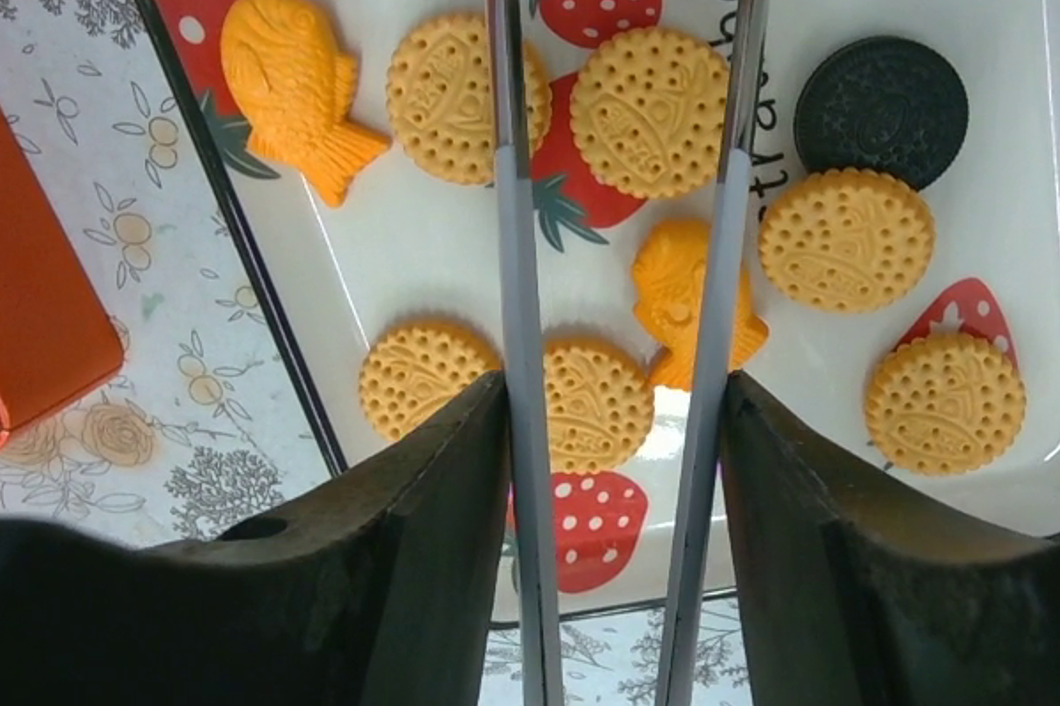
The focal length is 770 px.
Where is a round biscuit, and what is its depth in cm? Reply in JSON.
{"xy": [427, 360], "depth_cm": 24.7}
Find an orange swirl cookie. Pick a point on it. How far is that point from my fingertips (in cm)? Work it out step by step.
Where the fingertips would meet: at (615, 388), depth ≈ 14.9 cm
Orange swirl cookie: at (848, 223), depth ≈ 21.0 cm
Ahead = object depth - fingertip depth = 21.0 - 14.9 = 6.1 cm
Right of the fingertips ≈ 6.4 cm
Down from the fingertips ≈ -3.7 cm
Distance = √(ahead² + right² + down²) = √(6.1² + 6.4² + (-3.7)²) = 9.6 cm
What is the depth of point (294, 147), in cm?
22.4
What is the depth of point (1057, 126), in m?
0.22
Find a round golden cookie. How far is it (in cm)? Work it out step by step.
Pixel: (942, 400)
Edge pixels: (870, 430), (1019, 380)
Size in the image = √((1019 - 870)² + (430 - 380)²) = 157 px
Actual size ≈ 4.7 cm
Distance = focal length · actual size / size in the image = 770 · 4.7 / 157 = 23.1 cm
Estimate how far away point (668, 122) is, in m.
0.22
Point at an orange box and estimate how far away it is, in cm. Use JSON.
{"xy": [0, 319], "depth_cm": 22.6}
